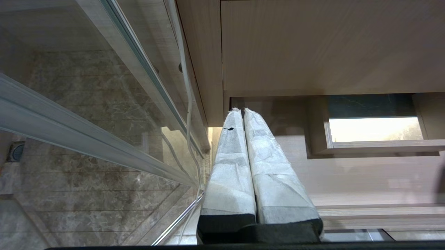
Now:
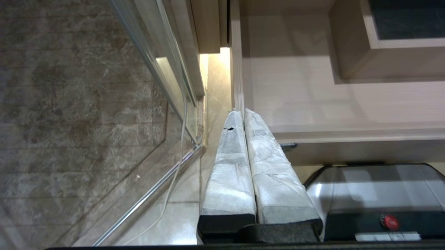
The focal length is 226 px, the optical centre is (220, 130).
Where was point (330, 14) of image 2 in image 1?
[306, 102]
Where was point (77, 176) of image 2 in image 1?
[112, 214]
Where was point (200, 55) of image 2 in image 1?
[206, 127]
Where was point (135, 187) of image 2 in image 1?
[158, 224]
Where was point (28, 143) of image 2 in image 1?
[72, 187]
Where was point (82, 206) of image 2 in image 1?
[117, 239]
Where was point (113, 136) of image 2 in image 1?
[139, 182]
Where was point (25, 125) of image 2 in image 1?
[68, 172]
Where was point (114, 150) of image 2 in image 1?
[139, 193]
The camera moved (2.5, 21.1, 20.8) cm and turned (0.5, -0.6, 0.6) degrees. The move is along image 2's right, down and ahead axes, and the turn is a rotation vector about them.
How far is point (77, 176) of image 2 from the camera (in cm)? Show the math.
Match in image 1: (112, 214)
Lens distortion: small
Corrected for the turn = (112, 214) rotated by (-0.5, 0.6, -0.6) degrees = (115, 217)
Parallax in y = 217 − 176 = 41 px
Pixels from centre = 217 − 130 = 87 px
Depth = (focal length × move down − pixels from centre × move ahead) ÷ parallax = (226 × 21.1 − 87 × 20.8) ÷ 41 = (4768.6 − 1809.6) ÷ 41 = 2959 ÷ 41 = 72.2 cm
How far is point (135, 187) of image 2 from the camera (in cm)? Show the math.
Match in image 1: (158, 224)
Lens distortion: small
Corrected for the turn = (158, 224) rotated by (-0.5, 0.6, -0.6) degrees = (161, 227)
Parallax in y = 227 − 187 = 40 px
Pixels from centre = 227 − 130 = 97 px
Depth = (focal length × move down − pixels from centre × move ahead) ÷ parallax = (226 × 21.1 − 97 × 20.8) ÷ 40 = (4768.6 − 2017.6) ÷ 40 = 2751 ÷ 40 = 68.8 cm
